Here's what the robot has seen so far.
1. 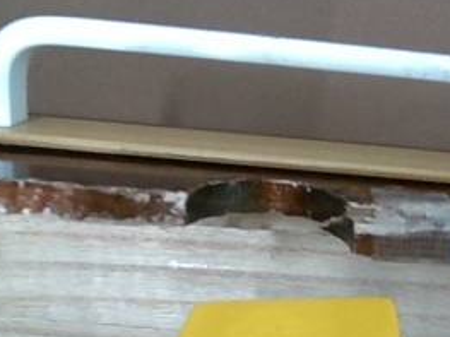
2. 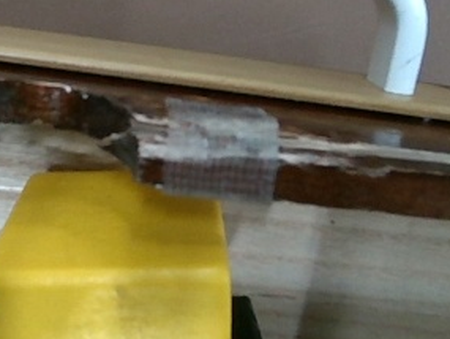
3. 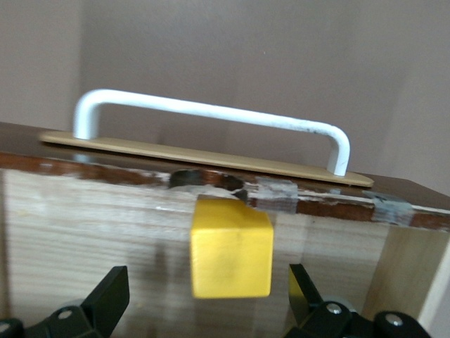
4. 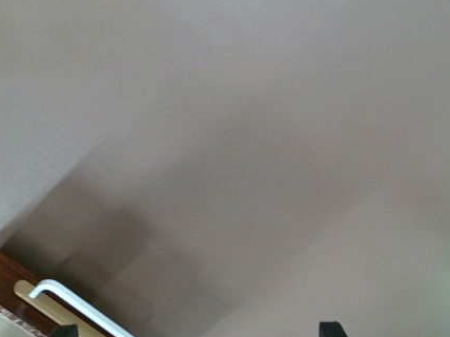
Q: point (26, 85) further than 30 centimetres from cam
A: yes
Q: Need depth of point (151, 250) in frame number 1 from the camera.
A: roughly 23.0 centimetres
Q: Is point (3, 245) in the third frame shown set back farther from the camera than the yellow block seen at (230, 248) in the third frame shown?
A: yes
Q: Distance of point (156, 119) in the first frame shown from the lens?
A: roughly 34.4 centimetres
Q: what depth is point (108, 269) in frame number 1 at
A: roughly 23.3 centimetres
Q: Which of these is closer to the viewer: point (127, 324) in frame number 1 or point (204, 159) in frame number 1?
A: point (204, 159) in frame number 1
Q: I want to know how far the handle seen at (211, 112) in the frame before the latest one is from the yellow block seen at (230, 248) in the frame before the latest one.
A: roughly 7.7 centimetres
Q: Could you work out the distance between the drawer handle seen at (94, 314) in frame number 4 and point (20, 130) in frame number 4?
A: roughly 28.1 centimetres
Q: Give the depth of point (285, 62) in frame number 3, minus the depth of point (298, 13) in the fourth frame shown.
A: -24.8 centimetres
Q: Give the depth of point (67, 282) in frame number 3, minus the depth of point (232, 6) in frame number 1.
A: -11.0 centimetres
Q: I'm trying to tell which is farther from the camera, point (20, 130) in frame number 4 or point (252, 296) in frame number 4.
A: point (252, 296) in frame number 4
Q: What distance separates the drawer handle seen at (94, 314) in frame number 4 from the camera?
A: roughly 51.1 centimetres
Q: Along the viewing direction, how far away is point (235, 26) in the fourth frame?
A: roughly 54.4 centimetres
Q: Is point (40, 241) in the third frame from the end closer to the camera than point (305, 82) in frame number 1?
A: yes
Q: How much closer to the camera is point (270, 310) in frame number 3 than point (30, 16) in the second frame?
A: 3.8 centimetres
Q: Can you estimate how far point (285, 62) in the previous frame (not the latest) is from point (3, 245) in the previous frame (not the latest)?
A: roughly 30.3 centimetres
